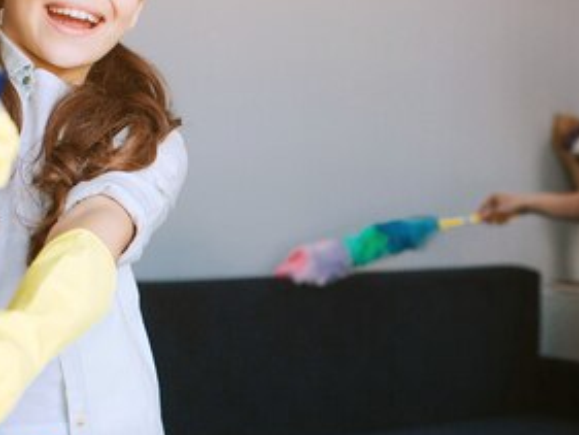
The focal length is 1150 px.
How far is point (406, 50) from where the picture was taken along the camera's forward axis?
9.86 ft

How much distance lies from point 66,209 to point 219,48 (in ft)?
5.24

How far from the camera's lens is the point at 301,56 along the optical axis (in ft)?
9.20

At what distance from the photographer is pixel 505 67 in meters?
3.22

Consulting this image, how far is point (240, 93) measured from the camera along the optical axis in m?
2.70

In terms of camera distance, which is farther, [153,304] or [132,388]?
[153,304]

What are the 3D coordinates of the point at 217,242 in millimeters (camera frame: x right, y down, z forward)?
(-169, 59, 2705)

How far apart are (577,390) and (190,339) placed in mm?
1118

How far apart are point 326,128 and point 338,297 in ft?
1.45

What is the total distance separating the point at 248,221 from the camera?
2.74m

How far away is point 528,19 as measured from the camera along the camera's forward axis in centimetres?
327

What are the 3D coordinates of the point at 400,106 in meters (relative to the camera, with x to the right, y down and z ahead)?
(0.29, -0.29, 3.00)

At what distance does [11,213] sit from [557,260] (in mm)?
2480

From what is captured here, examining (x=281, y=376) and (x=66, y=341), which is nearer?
(x=66, y=341)

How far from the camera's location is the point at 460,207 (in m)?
3.14

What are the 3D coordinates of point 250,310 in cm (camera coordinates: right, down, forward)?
(-9, 20, 253)

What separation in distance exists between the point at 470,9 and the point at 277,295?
106 centimetres

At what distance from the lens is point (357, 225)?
2.93 m

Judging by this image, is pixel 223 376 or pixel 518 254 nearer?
pixel 223 376

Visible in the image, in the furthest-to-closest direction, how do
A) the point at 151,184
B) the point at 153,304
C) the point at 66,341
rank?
1. the point at 153,304
2. the point at 151,184
3. the point at 66,341

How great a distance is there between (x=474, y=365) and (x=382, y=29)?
0.90m

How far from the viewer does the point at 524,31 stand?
3.25 metres

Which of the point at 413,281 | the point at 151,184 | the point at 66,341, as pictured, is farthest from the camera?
the point at 413,281
